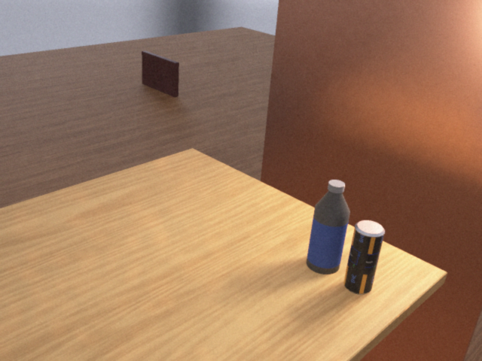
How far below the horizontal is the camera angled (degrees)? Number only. 27
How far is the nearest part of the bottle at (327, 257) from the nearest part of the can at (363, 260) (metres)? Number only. 0.03
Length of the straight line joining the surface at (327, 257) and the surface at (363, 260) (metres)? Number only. 0.09
